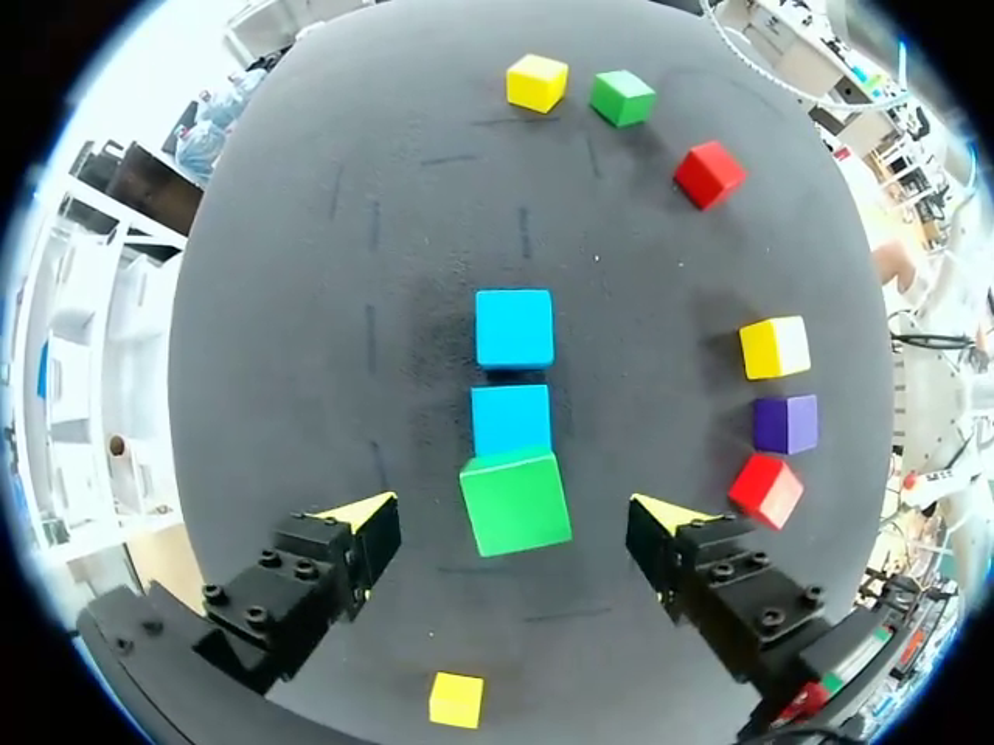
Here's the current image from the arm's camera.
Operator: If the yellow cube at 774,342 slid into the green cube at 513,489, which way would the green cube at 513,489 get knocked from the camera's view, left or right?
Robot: left
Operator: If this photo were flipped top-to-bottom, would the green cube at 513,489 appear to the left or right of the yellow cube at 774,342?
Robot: left
